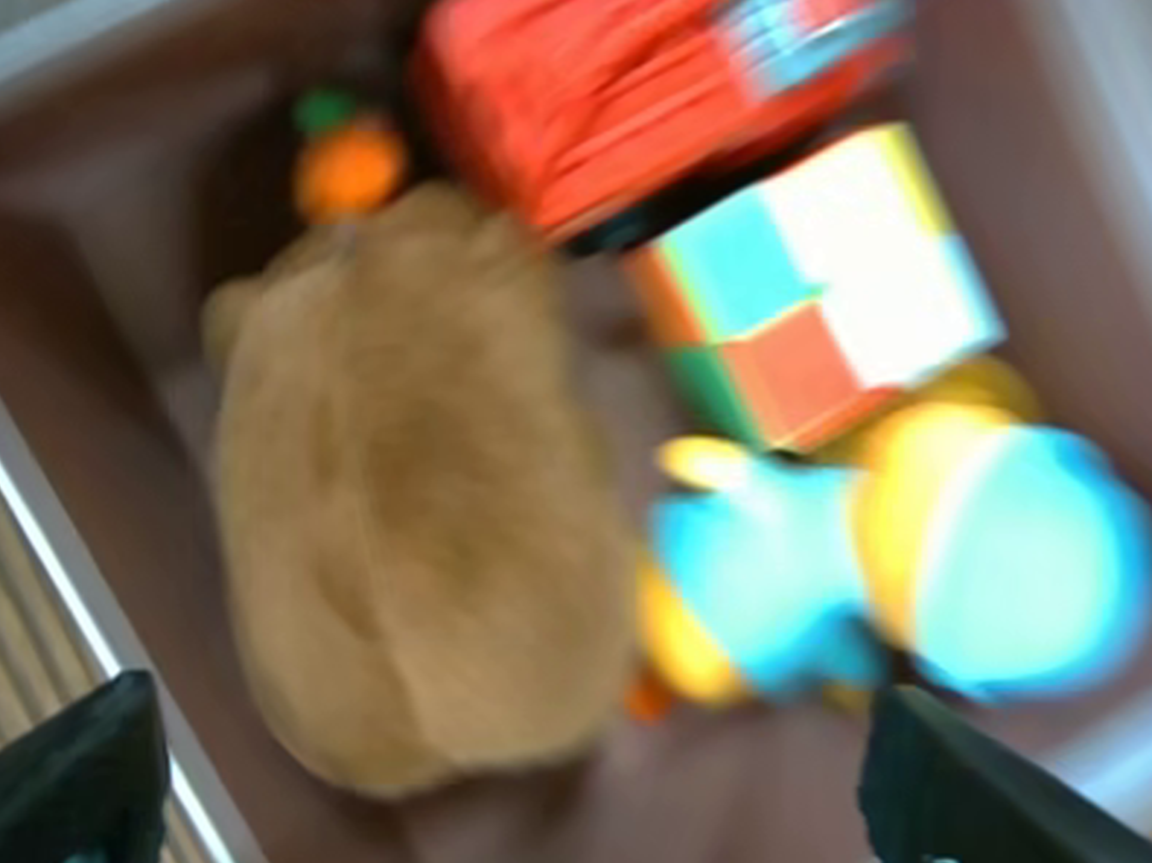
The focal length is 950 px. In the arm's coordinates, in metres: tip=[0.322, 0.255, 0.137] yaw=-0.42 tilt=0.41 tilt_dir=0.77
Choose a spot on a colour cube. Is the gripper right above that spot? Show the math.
Colour cube: at (812, 287)
Where the gripper would land: (470, 560)
Error right in the image: about 0.073 m
Error up in the image: about 0.049 m
Image right, in the arm's axes = (cos(yaw), sin(yaw)) = (cos(-0.42), sin(-0.42)) = (0.913, -0.408)
Image up, in the arm's axes = (-sin(yaw), cos(yaw)) = (0.408, 0.913)
Move = error right * image right + error up * image up = 0.073 * (0.913, -0.408) + 0.049 * (0.408, 0.913) = (0.087, 0.015) m
Goal = tip + move = (0.322, 0.255) + (0.087, 0.015) = (0.409, 0.270) m
Distance to move = sqrt(0.087^2 + 0.015^2) = 0.088 m
Lined up (within 0.02 m)? 0.088 >= 0.02, so no
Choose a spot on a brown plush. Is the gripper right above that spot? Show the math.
Brown plush: at (430, 540)
Where the gripper would land: (470, 560)
Error right in the image: about -0.007 m
Error up in the image: about 0.003 m
Image right, in the arm's axes = (cos(yaw), sin(yaw)) = (cos(-0.42), sin(-0.42)) = (0.913, -0.408)
Image up, in the arm's axes = (-sin(yaw), cos(yaw)) = (0.408, 0.913)
Move = error right * image right + error up * image up = -0.007 * (0.913, -0.408) + 0.003 * (0.408, 0.913) = (-0.005, 0.006) m
Goal = tip + move = (0.322, 0.255) + (-0.005, 0.006) = (0.317, 0.261) m
Distance to move = sqrt((-0.005)^2 + 0.006^2) = 0.008 m
Lined up (within 0.02 m)? 0.008 < 0.02, so yes
